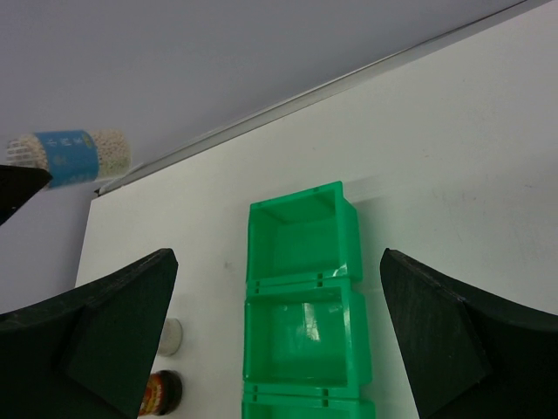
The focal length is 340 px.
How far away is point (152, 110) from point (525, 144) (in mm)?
614

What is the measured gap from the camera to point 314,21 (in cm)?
50.4

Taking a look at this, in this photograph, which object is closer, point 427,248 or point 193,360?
point 427,248

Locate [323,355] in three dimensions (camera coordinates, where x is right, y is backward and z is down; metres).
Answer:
(0.061, -0.442, 0.190)

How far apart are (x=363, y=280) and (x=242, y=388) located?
199 mm

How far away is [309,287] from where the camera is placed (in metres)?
0.401

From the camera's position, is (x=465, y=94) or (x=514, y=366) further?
(x=465, y=94)

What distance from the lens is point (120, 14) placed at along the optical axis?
19.02 inches

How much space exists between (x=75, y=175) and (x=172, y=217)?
376mm

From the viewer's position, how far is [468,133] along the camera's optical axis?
0.440 meters

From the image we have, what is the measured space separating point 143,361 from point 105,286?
1.33 inches

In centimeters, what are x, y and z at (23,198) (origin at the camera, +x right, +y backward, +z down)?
(-21.9, -29.5, -0.8)

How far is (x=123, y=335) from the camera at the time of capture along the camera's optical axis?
0.100 m

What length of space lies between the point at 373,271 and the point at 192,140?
501 mm

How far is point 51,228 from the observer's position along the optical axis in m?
0.842

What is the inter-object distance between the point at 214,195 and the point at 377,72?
36.2 centimetres

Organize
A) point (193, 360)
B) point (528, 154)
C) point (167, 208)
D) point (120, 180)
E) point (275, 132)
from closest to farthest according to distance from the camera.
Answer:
1. point (528, 154)
2. point (193, 360)
3. point (275, 132)
4. point (167, 208)
5. point (120, 180)

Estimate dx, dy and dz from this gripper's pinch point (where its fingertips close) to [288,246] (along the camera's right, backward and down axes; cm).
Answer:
(1.8, -37.7, 3.8)

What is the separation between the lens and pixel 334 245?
485mm

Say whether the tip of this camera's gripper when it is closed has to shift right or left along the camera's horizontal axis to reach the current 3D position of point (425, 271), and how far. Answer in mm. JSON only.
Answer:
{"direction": "right", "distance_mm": 48}

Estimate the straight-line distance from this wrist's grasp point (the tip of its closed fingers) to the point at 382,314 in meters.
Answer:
0.323

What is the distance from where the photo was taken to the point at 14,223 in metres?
0.779

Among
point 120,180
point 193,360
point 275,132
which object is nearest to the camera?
point 193,360

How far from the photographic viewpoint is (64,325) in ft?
0.241

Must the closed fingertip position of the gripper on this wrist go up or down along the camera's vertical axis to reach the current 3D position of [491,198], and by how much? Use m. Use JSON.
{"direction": "up", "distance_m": 0.032}

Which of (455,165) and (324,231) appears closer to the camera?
(455,165)

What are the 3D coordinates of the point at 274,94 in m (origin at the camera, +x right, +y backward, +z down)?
(-0.003, -0.643, -0.212)
